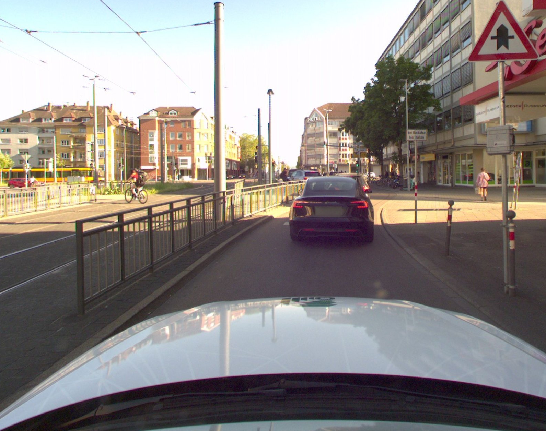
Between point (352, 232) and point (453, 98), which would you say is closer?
point (352, 232)

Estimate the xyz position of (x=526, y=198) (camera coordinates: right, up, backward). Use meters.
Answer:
(13.90, 0.87, -16.91)

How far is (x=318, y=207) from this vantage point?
6.78m

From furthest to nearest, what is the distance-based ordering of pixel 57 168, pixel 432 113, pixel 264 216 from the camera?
pixel 57 168 → pixel 432 113 → pixel 264 216

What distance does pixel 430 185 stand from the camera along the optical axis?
29.9 m

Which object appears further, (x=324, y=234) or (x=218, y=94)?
(x=218, y=94)

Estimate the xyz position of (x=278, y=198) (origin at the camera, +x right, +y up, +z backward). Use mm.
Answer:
(289, 721, -13324)

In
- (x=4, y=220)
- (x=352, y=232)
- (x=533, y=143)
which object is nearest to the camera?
(x=352, y=232)

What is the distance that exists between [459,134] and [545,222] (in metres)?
20.7

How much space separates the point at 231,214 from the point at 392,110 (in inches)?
917

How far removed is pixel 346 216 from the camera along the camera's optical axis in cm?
663

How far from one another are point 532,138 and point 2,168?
7484cm

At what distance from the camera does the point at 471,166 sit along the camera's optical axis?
80.6 ft

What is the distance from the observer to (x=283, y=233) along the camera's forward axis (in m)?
8.37

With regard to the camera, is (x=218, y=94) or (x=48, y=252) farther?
(x=218, y=94)

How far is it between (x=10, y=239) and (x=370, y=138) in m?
25.3

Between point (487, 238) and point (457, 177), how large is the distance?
23.8 m

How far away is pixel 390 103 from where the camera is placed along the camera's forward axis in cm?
2556

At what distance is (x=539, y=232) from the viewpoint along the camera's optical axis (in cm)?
713

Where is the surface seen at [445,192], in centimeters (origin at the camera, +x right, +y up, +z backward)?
(1212, 160, -2216)

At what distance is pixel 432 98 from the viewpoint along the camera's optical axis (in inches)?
1205

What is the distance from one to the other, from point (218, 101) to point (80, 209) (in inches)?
337

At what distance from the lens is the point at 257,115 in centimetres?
2566
